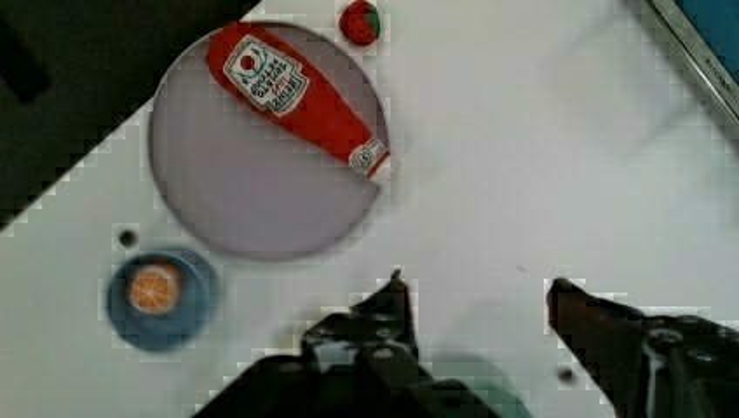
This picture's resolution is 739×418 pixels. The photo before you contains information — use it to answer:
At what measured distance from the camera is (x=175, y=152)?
571 millimetres

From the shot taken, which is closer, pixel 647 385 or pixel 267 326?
pixel 647 385

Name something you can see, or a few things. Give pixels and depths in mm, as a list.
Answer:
- ketchup bottle (291, 100): 543 mm
- plate (227, 201): 574 mm

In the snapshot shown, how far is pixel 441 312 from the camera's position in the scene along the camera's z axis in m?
0.594

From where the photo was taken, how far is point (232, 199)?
0.574 meters

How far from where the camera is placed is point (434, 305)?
0.594 metres

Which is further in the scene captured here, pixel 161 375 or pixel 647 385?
pixel 161 375

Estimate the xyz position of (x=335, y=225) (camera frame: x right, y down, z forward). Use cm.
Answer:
(-4.6, 2.4, 58.0)

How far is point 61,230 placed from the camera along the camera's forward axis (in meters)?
0.575

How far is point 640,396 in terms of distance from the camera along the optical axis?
0.119m

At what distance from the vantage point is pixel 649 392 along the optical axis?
116 millimetres

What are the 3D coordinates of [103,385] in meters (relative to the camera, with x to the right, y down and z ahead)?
(-0.292, 0.195, 0.575)

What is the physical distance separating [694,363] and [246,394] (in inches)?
3.46

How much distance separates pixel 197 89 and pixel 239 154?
8.1 centimetres

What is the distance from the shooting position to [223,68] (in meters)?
0.538

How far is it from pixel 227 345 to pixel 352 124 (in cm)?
27.3

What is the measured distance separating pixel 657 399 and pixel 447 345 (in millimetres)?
495
